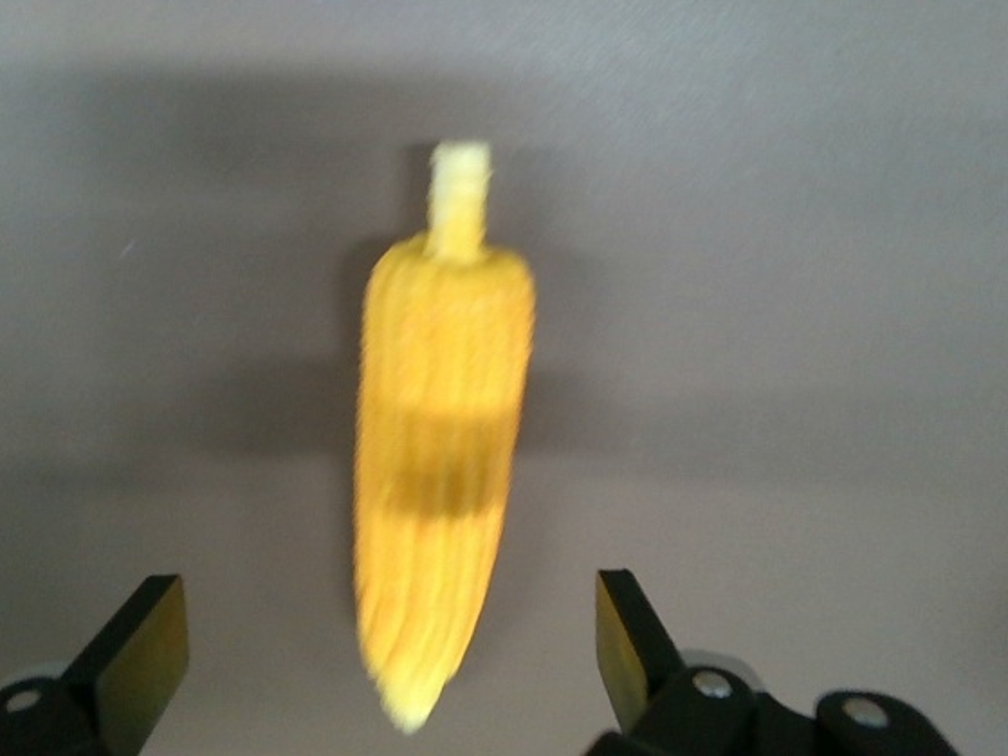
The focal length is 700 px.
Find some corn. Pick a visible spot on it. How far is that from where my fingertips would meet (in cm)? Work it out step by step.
Where the fingertips would meet: at (393, 580), depth: about 16.4 cm
Corn: at (448, 313), depth: about 18.3 cm
Ahead = object depth - fingertip depth = 18.3 - 16.4 = 1.9 cm
Right of the fingertips: about 1.3 cm
Down from the fingertips: about -6.3 cm
Total distance = sqrt(ahead^2 + right^2 + down^2) = sqrt(1.9^2 + 1.3^2 + (-6.3)^2) = 6.7 cm
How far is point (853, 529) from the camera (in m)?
0.247
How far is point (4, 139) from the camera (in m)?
0.211
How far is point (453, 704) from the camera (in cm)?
27.6
